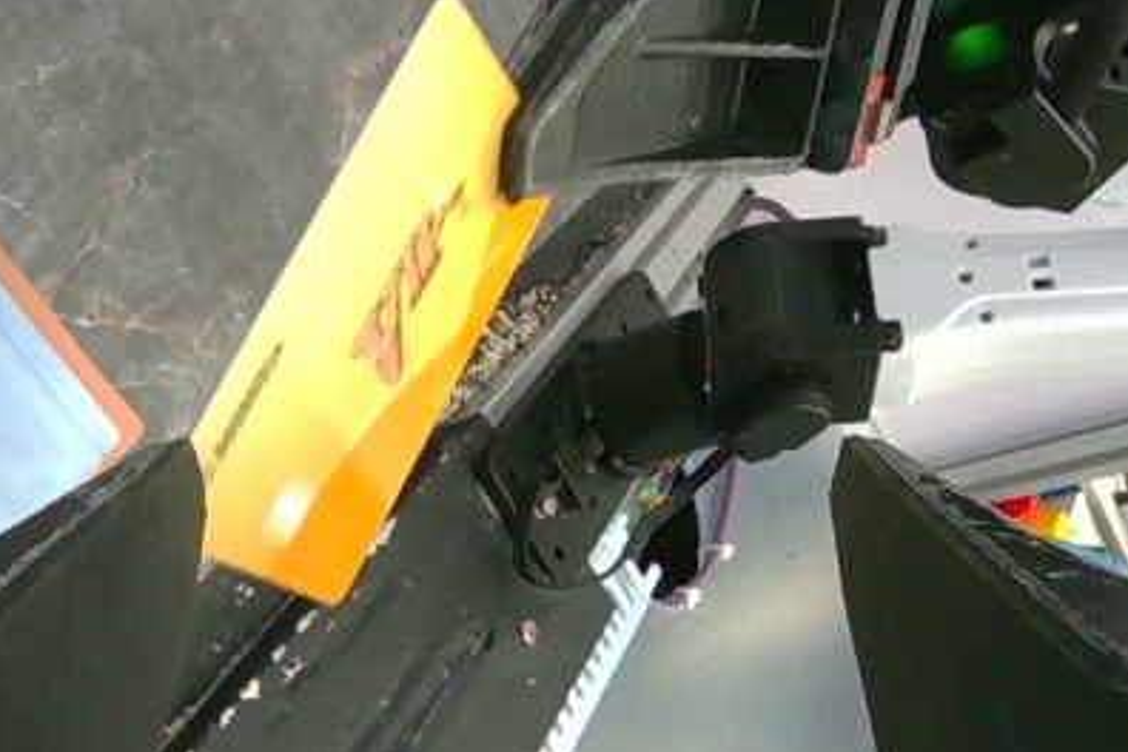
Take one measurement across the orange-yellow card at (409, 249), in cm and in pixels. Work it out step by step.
Actual size ≈ 8.4 cm
Edges: (243, 568), (503, 70)
Size in the image = √((503 - 243)² + (568 - 70)²) = 562 px
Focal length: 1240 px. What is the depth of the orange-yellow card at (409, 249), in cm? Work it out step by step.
Depth = focal length × actual size / size in the image = 1240 × 8.4 / 562 = 18.5 cm
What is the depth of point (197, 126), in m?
0.446
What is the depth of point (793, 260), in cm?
50.5
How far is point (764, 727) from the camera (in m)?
0.631
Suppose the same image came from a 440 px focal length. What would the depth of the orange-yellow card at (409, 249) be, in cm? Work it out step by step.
Depth = focal length × actual size / size in the image = 440 × 8.4 / 562 = 6.6 cm
